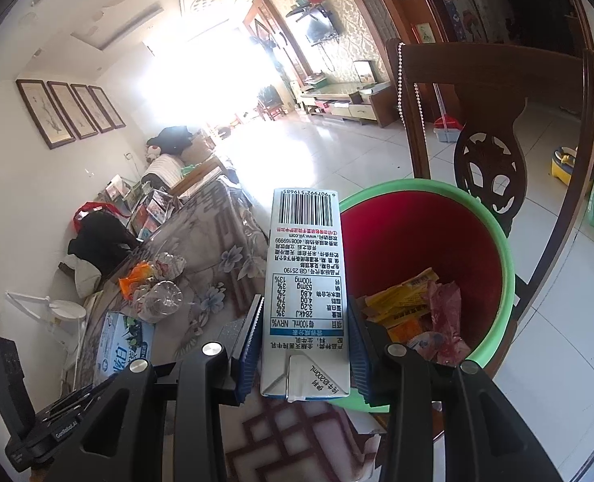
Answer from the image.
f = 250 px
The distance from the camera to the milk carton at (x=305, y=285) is 109 mm.
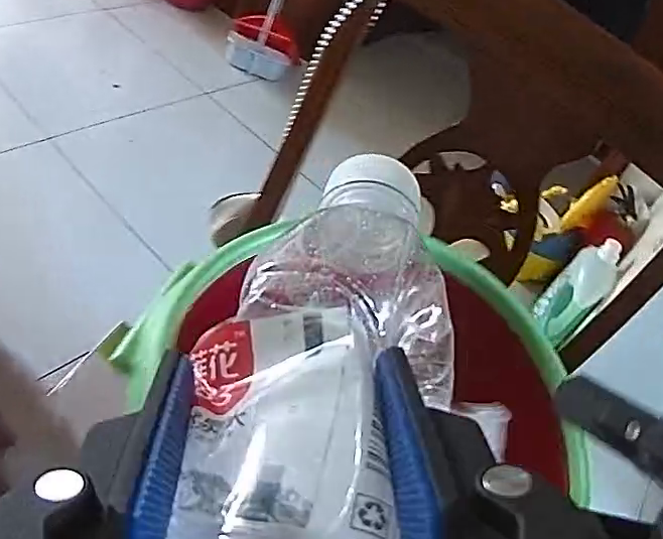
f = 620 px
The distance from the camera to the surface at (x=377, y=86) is 2389 mm.
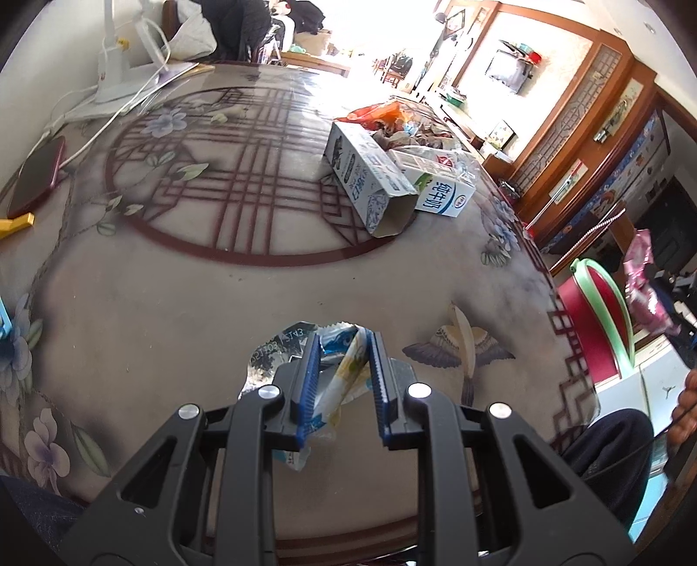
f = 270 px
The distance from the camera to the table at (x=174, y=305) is 153 mm.
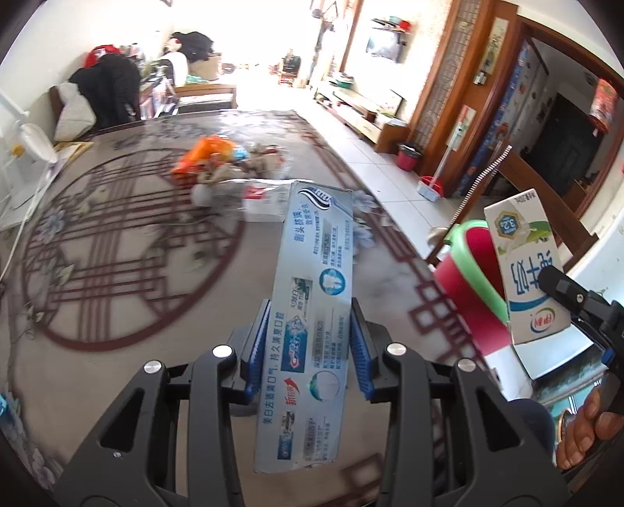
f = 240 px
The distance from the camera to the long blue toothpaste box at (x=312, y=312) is 100 mm.
